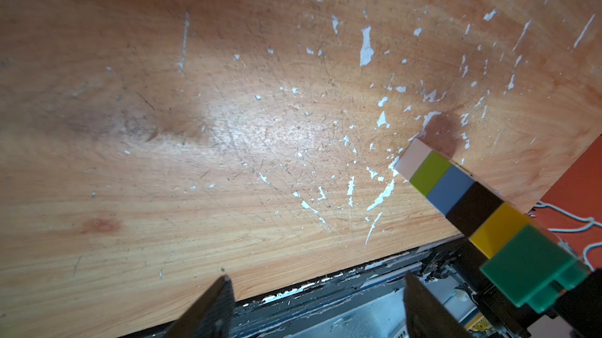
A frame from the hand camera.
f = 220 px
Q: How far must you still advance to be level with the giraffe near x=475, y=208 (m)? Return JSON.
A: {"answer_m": 0.058}
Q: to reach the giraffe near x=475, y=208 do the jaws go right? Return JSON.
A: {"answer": true}
